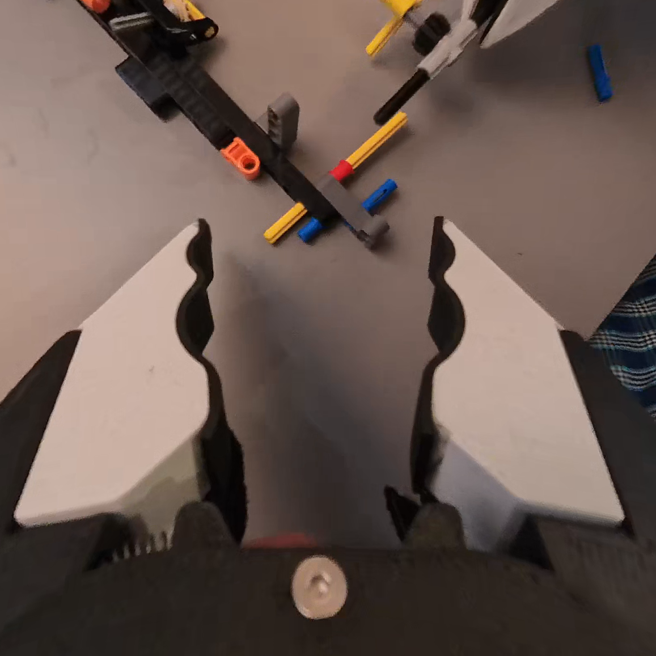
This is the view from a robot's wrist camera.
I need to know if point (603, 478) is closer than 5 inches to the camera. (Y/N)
Y

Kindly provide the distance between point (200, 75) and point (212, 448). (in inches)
6

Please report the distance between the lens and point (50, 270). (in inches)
6

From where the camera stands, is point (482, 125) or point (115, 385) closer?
point (115, 385)

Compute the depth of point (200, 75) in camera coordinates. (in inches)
6

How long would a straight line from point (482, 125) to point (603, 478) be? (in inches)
6

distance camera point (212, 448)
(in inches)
3

